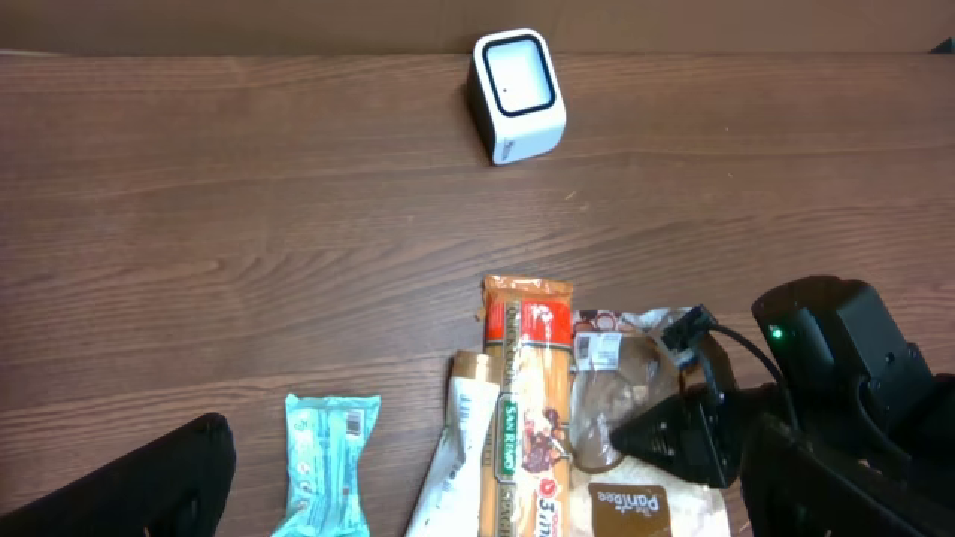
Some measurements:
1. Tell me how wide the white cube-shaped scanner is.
Around 101 mm
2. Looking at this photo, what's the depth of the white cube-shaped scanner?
Around 530 mm
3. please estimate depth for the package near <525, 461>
Around 451 mm
